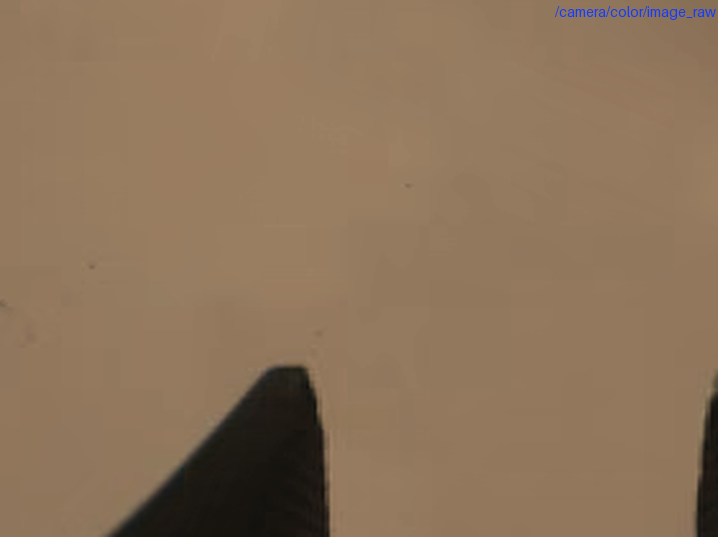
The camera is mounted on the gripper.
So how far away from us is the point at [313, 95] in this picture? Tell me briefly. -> Around 25.8cm.
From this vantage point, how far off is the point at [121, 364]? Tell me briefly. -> Approximately 30.9cm.
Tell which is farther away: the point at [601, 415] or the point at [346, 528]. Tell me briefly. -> The point at [346, 528], I'd say.
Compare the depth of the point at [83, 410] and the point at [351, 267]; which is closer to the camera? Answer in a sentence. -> The point at [351, 267] is closer to the camera.
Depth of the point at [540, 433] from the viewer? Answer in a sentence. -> It's about 27.4cm away.
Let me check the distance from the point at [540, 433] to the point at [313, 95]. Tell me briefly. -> 8.8cm or so.
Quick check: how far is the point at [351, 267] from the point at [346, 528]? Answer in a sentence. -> I get 7.0cm.
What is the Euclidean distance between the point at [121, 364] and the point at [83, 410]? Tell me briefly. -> roughly 1.9cm
